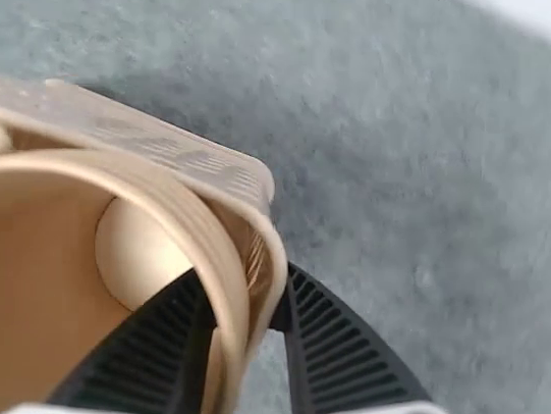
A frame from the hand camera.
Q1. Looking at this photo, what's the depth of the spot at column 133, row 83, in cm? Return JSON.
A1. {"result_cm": 28.4}

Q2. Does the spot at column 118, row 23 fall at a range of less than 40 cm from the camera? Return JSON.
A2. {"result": true}

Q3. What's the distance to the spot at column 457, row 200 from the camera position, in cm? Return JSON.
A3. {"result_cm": 30.2}

